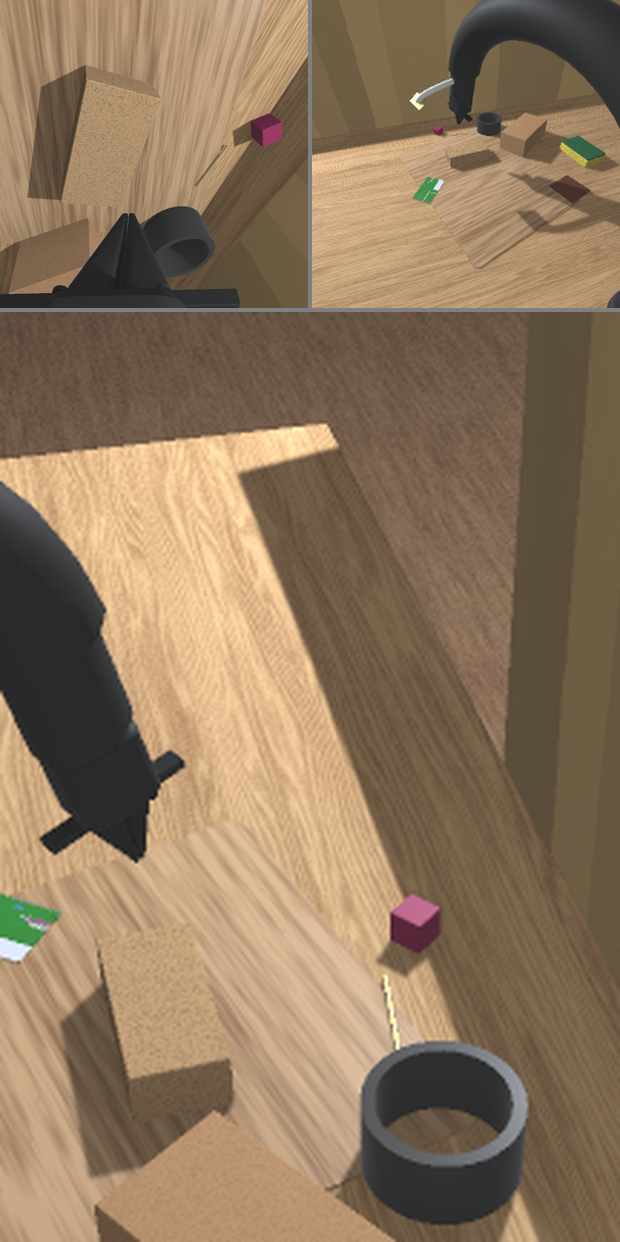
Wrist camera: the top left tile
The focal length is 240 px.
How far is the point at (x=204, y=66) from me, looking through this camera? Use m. 0.230
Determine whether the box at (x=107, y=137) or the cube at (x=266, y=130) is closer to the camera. box
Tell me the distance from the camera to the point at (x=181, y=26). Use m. 0.205
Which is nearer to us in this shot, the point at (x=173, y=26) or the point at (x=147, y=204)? point at (x=173, y=26)
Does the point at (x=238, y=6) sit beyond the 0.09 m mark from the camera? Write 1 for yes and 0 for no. 1
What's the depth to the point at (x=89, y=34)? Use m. 0.192
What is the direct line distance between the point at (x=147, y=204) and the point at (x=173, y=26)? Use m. 0.208
